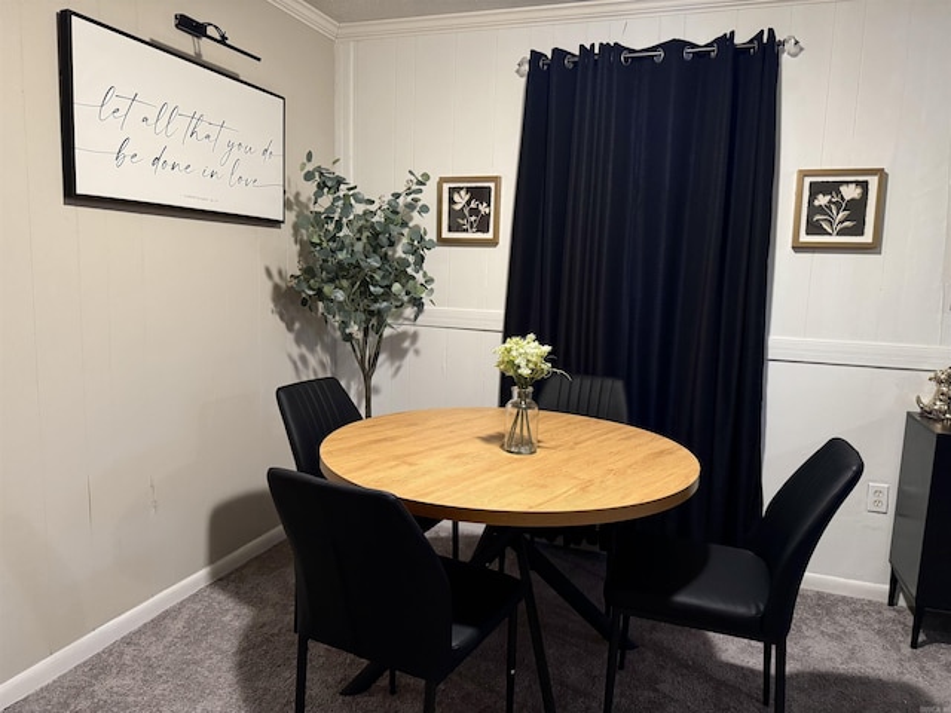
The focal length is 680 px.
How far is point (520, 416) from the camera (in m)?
2.033
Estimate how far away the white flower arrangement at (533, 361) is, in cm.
197.5
